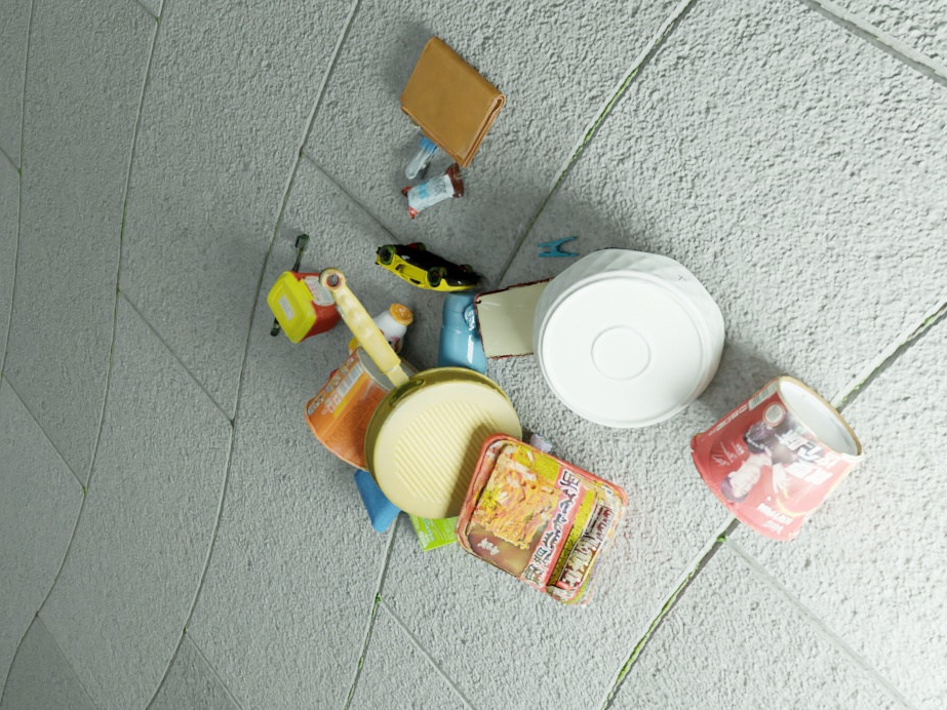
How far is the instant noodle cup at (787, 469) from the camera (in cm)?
91.4
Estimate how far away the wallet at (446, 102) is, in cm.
116.0
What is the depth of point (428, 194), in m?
1.20
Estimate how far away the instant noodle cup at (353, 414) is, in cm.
123.4
